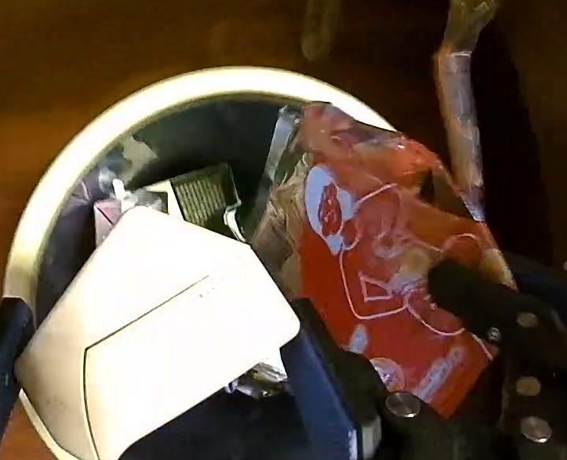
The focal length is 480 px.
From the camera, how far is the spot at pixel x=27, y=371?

9.1 cm.

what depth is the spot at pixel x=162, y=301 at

9.7 cm.

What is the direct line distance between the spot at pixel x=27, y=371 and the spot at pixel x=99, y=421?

2.0 cm.

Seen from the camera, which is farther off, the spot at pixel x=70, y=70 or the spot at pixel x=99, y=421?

The spot at pixel x=70, y=70.

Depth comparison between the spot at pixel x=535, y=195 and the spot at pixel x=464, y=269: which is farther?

The spot at pixel x=535, y=195.

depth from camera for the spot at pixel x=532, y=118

43.3 cm.

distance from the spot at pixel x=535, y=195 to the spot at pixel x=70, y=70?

48.9 cm.

